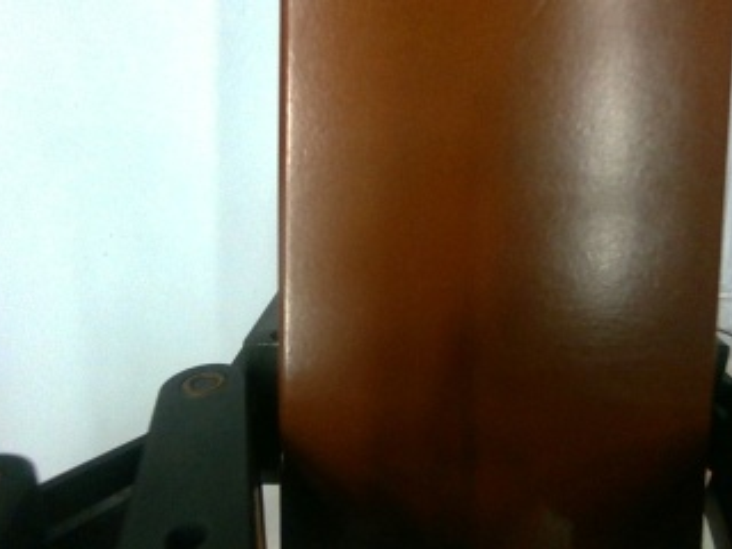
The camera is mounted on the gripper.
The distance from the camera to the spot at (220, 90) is 19.5 cm.
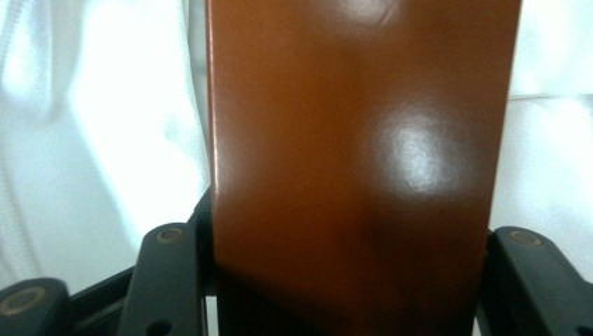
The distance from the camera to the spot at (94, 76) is 11.1 cm.
